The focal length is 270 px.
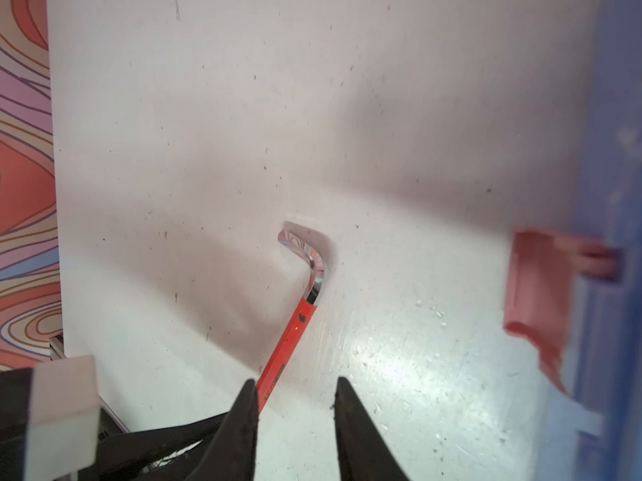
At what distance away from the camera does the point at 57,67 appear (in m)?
0.346

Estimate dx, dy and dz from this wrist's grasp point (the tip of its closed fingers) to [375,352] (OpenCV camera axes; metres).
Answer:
(0.047, 0.019, 0.089)

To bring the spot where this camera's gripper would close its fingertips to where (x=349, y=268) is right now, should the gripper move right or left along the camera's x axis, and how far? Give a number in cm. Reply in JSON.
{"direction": "right", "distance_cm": 3.0}

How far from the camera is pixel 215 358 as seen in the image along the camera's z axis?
0.256m

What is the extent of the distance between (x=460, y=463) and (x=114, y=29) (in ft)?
1.562

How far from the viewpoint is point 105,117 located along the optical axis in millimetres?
303

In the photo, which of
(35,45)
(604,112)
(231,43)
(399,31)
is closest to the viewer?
(604,112)

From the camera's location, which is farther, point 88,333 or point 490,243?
point 88,333

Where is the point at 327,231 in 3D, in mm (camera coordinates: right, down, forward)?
(3, -6, 188)

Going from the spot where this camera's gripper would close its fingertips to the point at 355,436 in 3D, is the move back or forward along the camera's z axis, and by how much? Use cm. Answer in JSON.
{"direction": "back", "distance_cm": 2.6}

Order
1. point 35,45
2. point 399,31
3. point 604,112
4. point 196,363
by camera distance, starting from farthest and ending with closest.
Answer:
point 35,45, point 196,363, point 399,31, point 604,112

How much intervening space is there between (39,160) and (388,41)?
1.915 ft

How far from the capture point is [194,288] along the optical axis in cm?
26.0

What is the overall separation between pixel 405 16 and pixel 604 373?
167mm

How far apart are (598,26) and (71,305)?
63.5cm

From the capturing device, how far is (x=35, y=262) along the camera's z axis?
43.4 centimetres

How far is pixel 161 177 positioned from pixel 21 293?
43.4 cm

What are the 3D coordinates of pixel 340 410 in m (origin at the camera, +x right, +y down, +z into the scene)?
(0.005, 0.047, 0.081)

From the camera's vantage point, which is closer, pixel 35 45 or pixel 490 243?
pixel 490 243

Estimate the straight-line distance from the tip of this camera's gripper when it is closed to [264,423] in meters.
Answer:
0.181

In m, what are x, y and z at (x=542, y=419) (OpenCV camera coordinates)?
(0.109, 0.083, 0.147)

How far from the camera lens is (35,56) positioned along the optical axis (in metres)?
0.382

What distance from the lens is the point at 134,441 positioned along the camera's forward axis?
144 mm

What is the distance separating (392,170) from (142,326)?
33.4 centimetres

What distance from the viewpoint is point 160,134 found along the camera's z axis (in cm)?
25.8

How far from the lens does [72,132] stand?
346 millimetres

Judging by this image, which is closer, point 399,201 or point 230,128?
point 399,201
